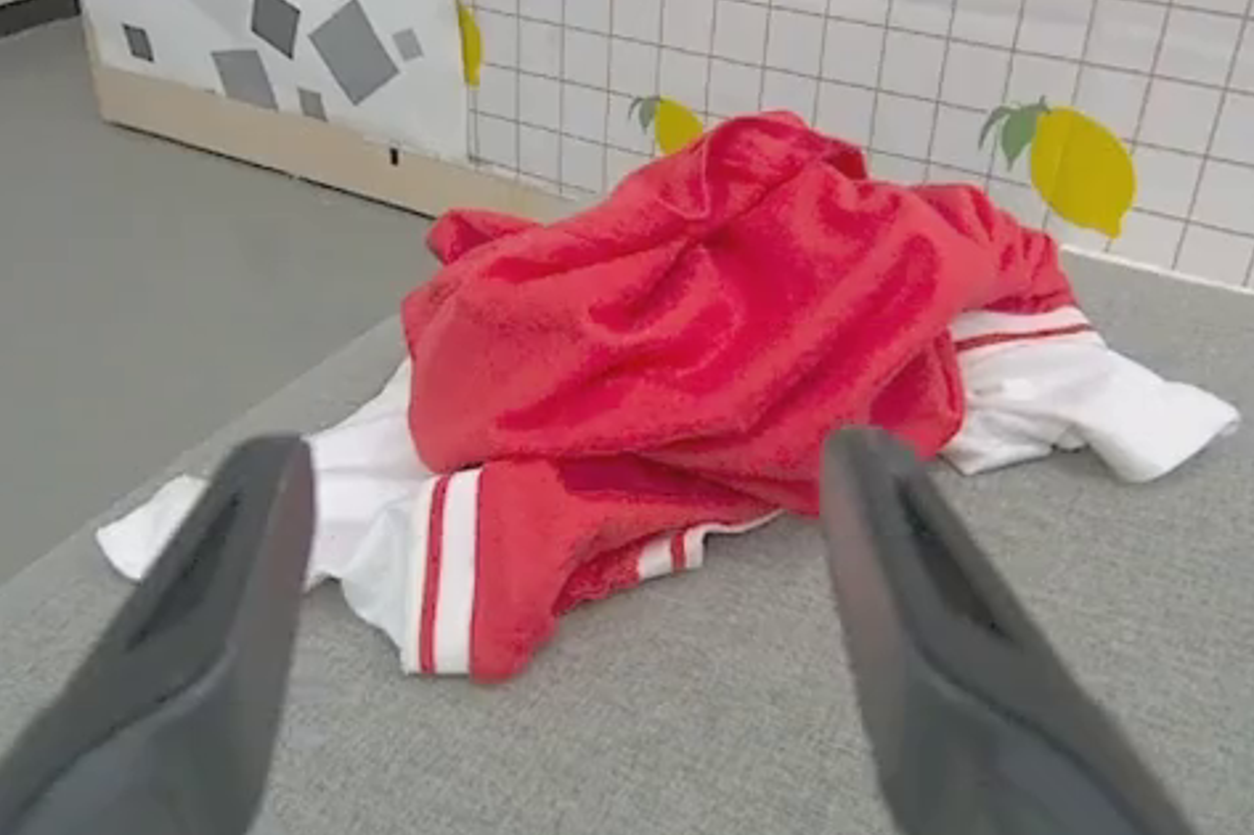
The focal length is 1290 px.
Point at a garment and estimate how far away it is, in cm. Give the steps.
Pixel: (680, 353)
Edges: (671, 158), (780, 518)
Size in the image = sqrt((780 - 671)^2 + (518 - 158)^2) = 376 px
Physical size: about 10.3 cm
Depth = focal length * physical size / size in the image = 1290 * 10.3 / 376 = 35.3 cm
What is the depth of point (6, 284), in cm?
129.9
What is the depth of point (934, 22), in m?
0.984
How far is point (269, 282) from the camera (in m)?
1.287
